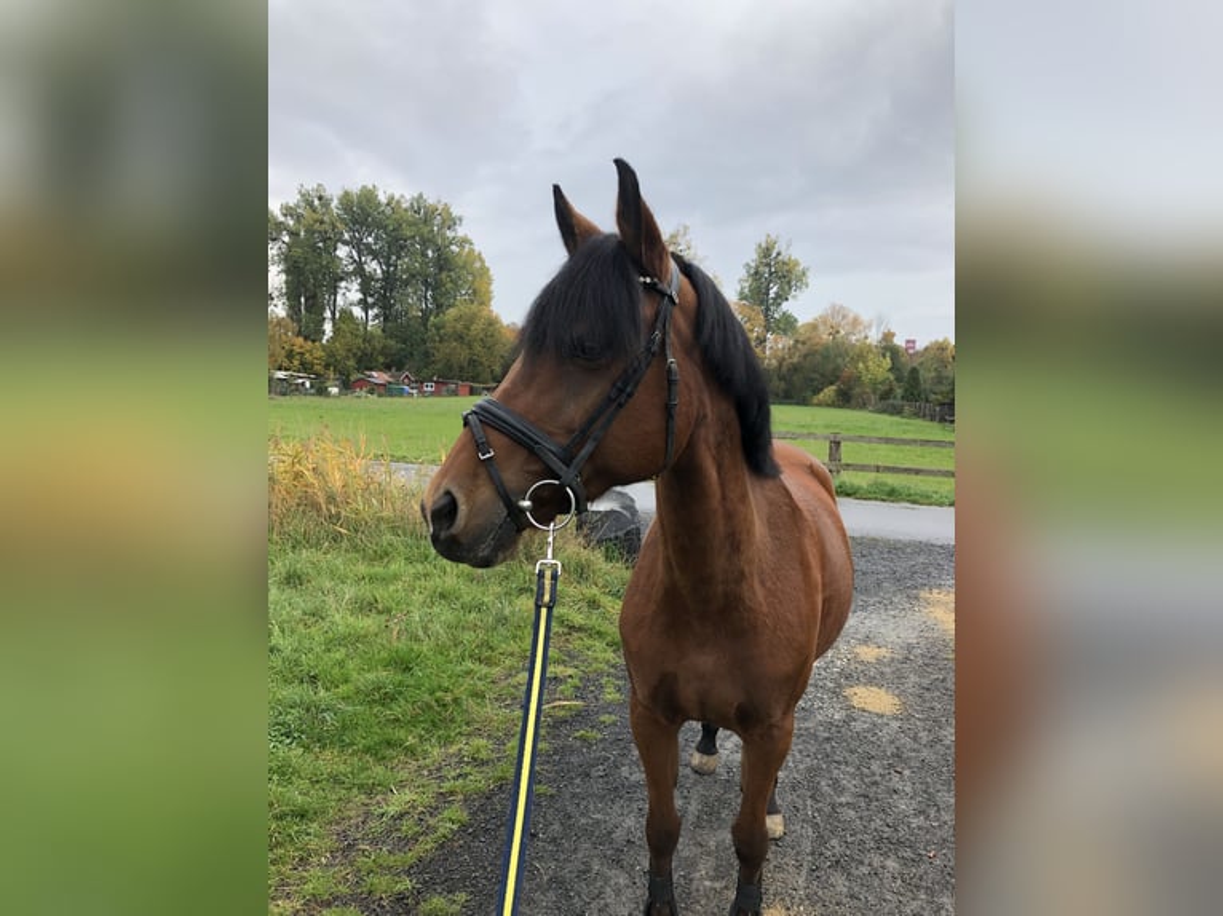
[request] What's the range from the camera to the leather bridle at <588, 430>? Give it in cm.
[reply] approx. 131.9 cm
